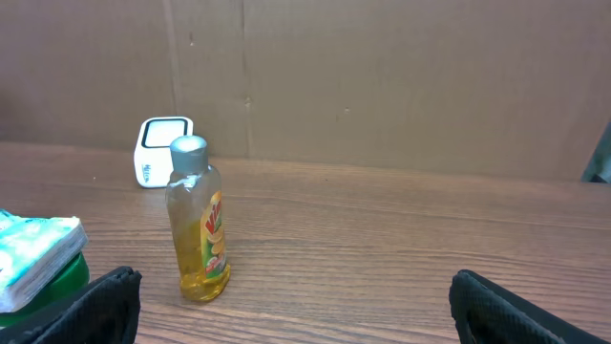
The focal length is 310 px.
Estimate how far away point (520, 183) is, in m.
0.58
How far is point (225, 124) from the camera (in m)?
0.63
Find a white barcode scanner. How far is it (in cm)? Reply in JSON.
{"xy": [162, 129], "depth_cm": 54.7}
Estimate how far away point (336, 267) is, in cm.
36.5
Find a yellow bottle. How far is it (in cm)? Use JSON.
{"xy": [194, 185], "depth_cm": 27.0}
